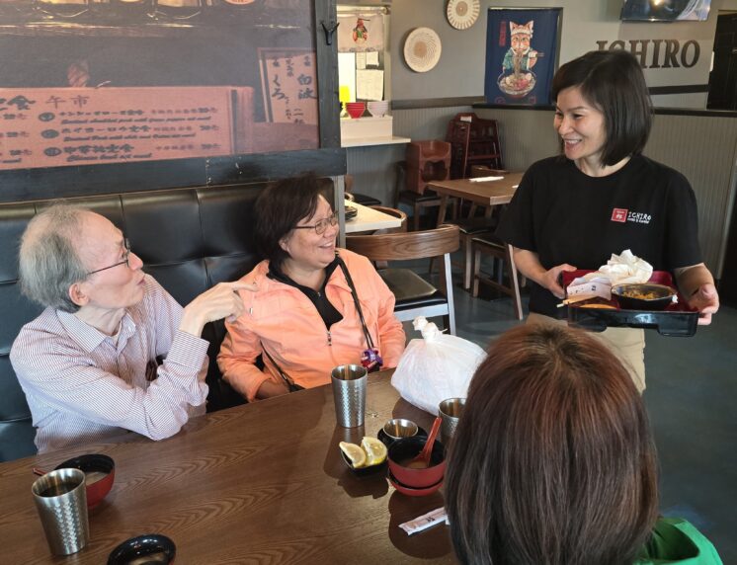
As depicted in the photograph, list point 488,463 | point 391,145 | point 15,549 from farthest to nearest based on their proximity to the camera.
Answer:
point 391,145, point 15,549, point 488,463

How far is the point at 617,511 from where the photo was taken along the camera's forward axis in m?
0.63

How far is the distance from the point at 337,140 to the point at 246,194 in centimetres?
47

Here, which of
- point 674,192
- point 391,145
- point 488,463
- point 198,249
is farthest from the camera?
point 391,145

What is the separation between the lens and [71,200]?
6.05 ft

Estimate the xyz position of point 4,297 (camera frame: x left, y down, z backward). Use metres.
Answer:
(1.04, 0.04, -1.69)

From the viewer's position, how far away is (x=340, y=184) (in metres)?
2.38

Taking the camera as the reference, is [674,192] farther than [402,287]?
No

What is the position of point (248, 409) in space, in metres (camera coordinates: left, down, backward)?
(0.29, 0.31, -1.44)

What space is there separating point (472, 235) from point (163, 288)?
3.18 meters

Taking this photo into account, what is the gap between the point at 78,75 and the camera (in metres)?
1.89

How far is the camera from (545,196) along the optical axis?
6.14 ft

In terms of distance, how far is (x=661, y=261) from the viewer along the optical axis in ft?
5.76

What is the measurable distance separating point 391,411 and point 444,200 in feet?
13.3

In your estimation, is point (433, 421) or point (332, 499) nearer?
point (332, 499)

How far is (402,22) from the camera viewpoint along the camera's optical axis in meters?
6.36

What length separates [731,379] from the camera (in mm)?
3244

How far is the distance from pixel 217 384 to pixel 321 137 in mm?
1001

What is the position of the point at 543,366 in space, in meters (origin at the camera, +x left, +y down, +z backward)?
(-0.19, 0.09, -0.64)

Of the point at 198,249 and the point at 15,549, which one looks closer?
the point at 15,549

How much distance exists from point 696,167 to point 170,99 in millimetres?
4046

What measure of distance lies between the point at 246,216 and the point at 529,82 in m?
6.06

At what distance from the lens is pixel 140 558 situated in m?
0.95
